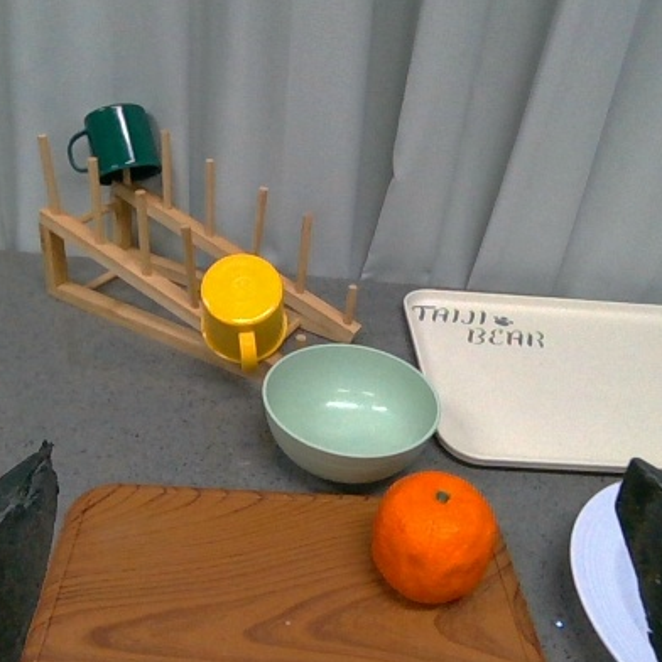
[request] How much left-right adjustment before the fingers are lined up with the wooden board near (208, 618) in cm?
[reply] left by 4.6 cm
[request] How far should the end effector advance along its axis to be level with the wooden board near (208, 618) in cm?
[reply] around 19.1 cm
[request] Please tell me how far I should go up or down in the gripper's frame to center on the wooden board near (208, 618). [cm]
[reply] down by 27.1 cm
